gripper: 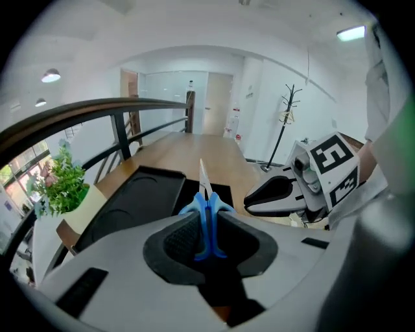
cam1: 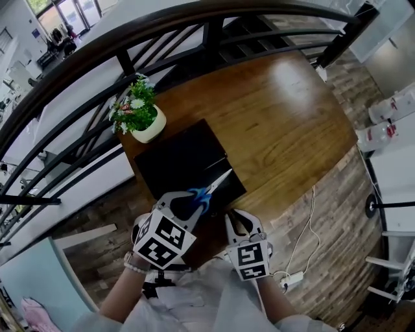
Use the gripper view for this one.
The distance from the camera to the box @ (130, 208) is 16 cm.
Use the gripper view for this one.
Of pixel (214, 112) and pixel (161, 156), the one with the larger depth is pixel (214, 112).
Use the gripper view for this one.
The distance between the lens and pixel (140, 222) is 14 cm.
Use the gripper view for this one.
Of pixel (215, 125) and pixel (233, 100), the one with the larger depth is pixel (215, 125).
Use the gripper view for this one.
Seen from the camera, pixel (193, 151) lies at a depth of 61 cm.
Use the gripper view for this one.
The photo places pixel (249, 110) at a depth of 232 cm.
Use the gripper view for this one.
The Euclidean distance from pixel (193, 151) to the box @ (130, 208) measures 49 cm.
